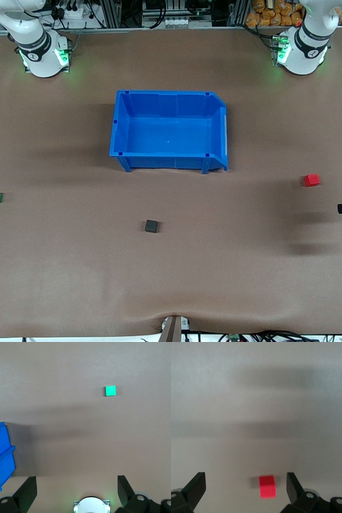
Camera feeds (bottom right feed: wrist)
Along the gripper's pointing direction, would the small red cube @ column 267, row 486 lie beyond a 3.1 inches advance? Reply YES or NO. YES
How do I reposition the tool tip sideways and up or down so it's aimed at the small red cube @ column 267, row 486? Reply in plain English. Lining up the fingers on the small red cube @ column 267, row 486 means moving them 1 inch to the right and 3 inches down.
